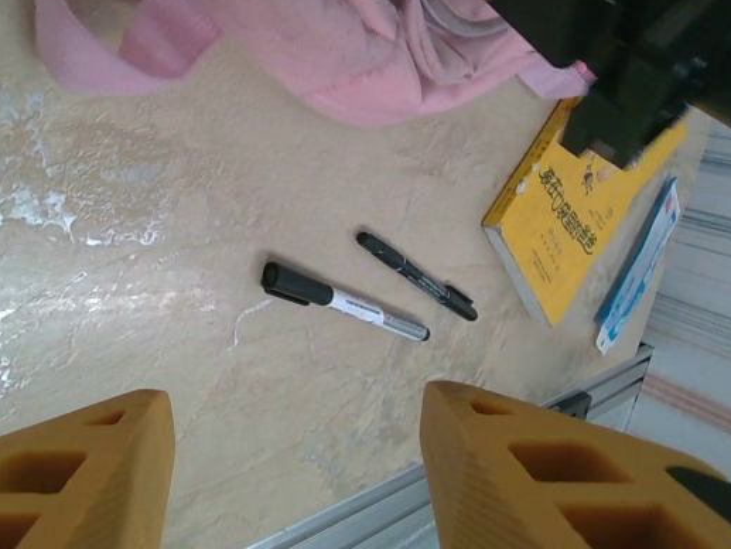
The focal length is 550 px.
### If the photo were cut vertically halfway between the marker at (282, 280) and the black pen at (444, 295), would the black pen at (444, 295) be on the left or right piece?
Right

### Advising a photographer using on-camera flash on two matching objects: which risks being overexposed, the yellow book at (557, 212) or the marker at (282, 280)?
The marker

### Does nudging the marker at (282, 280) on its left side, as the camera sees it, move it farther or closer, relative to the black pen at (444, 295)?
Closer

